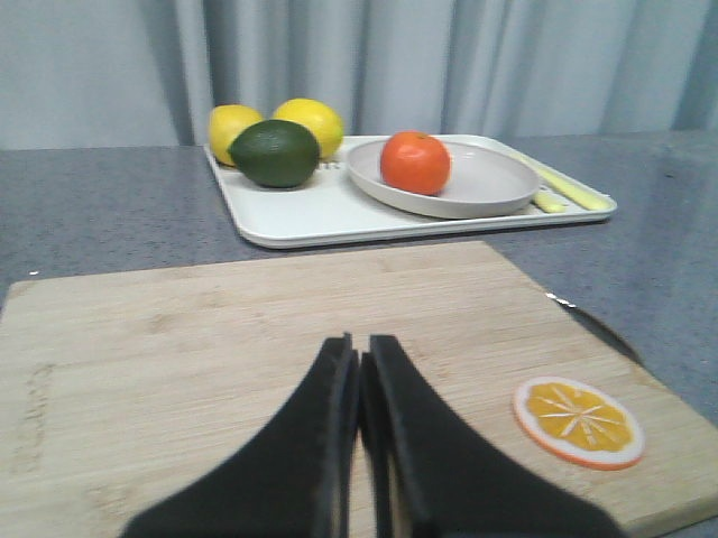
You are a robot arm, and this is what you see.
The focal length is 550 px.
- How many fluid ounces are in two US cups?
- 16 fluid ounces
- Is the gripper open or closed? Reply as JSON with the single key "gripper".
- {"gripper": "closed"}
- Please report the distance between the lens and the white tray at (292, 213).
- 49.6 centimetres
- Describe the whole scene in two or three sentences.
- A light wooden board fills most of the foreground, with a flat citrus slice near its right corner and a dark gripper reaching in from the bottom. Behind it, on a dark grey surface, a white tray holds a pale plate with a round orange-red item on it. A dark green item and two yellow ones sit at the tray's left end, and there are slim yellow items at its right end.
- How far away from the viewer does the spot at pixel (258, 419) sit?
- 25.1 centimetres
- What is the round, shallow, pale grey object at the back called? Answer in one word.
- Plate
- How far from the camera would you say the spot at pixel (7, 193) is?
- 48.8 centimetres
